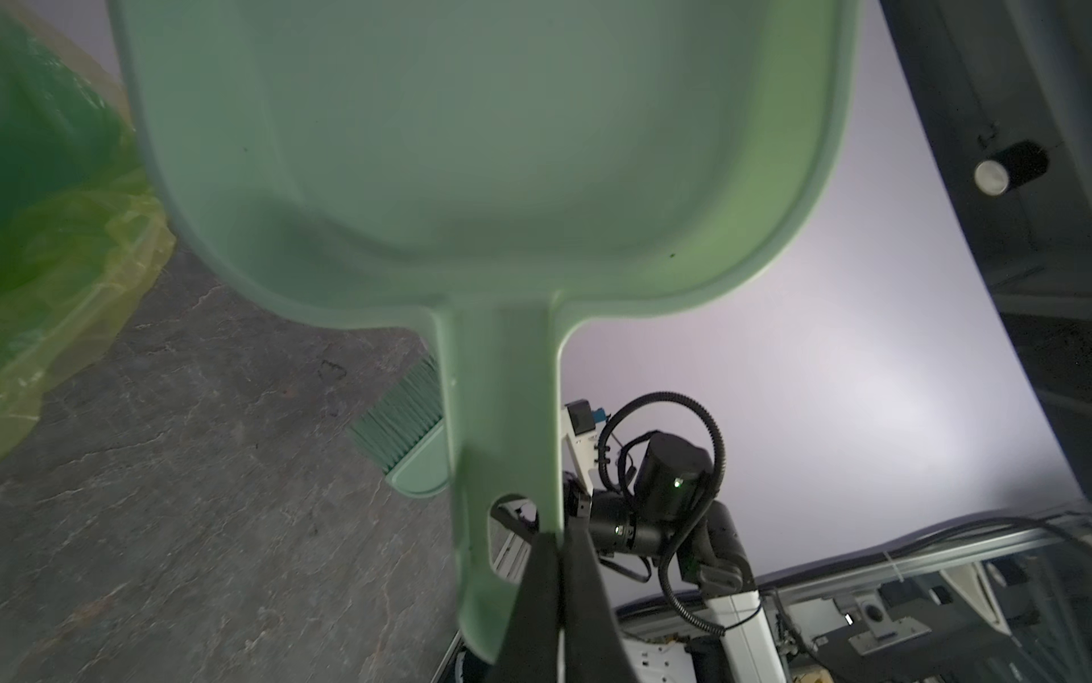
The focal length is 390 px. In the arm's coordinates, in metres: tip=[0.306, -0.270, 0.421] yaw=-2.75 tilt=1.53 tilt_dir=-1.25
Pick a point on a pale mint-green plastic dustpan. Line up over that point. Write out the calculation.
Pale mint-green plastic dustpan: at (475, 172)
Spot straight below the gripper: below the image
Gap right in the image ≈ -0.072 m
Gap up in the image ≈ 0.063 m
Image right, in the arm's axes = (cos(yaw), sin(yaw)) = (cos(-2.75), sin(-2.75)) = (-0.924, -0.382)
Image up, in the arm's axes = (-sin(yaw), cos(yaw)) = (0.382, -0.924)
Move = gap right * image right + gap up * image up = -0.072 * (-0.924, -0.382) + 0.063 * (0.382, -0.924) = (0.091, -0.031) m
Target = tip + move = (0.306, -0.270) + (0.091, -0.031) = (0.397, -0.301) m
Distance to move = sqrt(0.091^2 + (-0.031)^2) = 0.096 m
Lined up to begin with (within 0.02 m)? 0.096 >= 0.02, so no
